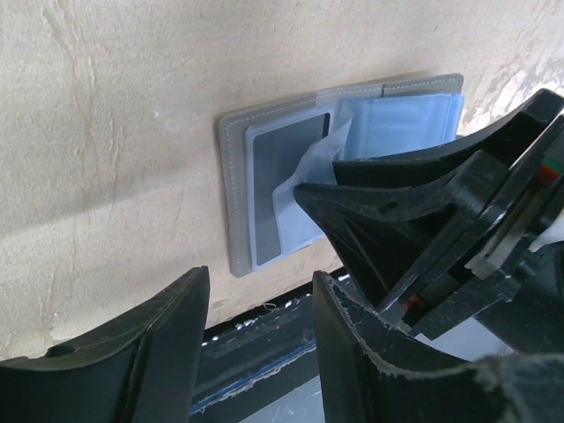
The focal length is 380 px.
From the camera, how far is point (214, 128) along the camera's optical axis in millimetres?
180

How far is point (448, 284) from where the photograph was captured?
0.471ft

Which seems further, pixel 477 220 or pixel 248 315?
pixel 248 315

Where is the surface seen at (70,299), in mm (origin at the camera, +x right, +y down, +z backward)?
(-102, 42, -181)

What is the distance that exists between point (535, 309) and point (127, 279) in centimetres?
17.9

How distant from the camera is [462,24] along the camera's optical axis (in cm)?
24.2

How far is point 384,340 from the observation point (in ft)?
0.267

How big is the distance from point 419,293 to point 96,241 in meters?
0.148

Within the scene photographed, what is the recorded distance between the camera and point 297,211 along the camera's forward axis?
234mm

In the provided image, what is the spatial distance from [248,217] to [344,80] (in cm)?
9.3

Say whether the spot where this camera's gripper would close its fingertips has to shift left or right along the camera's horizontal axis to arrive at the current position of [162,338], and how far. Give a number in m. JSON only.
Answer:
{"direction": "left", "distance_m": 0.019}

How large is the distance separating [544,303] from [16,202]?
0.199 meters

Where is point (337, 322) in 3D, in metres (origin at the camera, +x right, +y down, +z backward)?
(0.014, 0.028, -0.094)

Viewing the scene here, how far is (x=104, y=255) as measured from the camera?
179 millimetres

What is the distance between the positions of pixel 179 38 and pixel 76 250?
0.339 feet

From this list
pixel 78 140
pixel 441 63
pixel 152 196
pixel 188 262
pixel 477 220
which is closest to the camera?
pixel 477 220

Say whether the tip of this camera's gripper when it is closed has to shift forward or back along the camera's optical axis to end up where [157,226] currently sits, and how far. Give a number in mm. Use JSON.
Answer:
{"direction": "forward", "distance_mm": 40}

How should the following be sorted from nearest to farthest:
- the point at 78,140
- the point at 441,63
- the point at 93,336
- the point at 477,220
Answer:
the point at 93,336 < the point at 477,220 < the point at 78,140 < the point at 441,63

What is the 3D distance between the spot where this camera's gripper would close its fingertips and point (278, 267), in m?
0.111

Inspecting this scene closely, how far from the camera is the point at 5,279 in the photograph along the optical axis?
15.9cm

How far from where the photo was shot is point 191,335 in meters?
0.117

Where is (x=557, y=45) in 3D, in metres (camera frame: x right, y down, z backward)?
(0.236, -0.142, -0.323)

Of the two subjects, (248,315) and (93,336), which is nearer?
(93,336)

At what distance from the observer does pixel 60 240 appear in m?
0.164

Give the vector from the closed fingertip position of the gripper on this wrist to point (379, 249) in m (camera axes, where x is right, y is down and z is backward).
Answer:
(0.056, -0.007, -0.037)

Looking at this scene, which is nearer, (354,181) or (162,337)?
(162,337)

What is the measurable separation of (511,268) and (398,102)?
0.473 ft
